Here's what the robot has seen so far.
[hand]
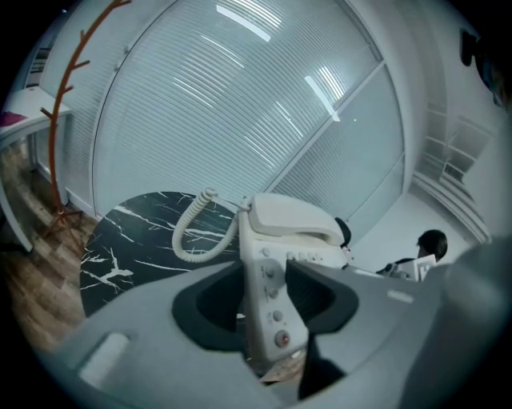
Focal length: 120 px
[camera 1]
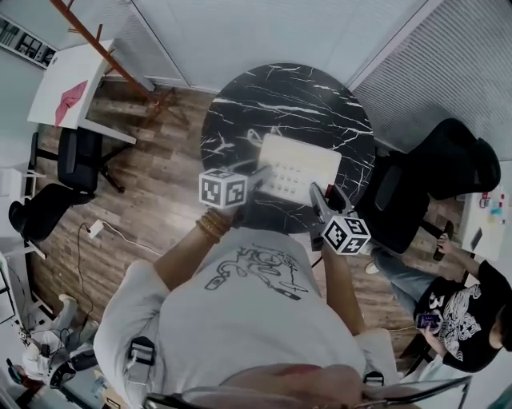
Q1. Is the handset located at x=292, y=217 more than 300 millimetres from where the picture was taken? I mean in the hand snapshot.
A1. nope

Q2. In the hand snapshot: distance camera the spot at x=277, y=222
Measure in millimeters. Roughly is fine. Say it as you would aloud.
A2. one hundred twelve millimetres

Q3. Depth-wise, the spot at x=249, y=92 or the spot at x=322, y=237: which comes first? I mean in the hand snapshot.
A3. the spot at x=322, y=237

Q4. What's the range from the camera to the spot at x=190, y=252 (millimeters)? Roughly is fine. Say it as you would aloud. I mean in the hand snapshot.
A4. four hundred twenty millimetres

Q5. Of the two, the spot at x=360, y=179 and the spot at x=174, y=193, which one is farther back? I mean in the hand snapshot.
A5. the spot at x=360, y=179

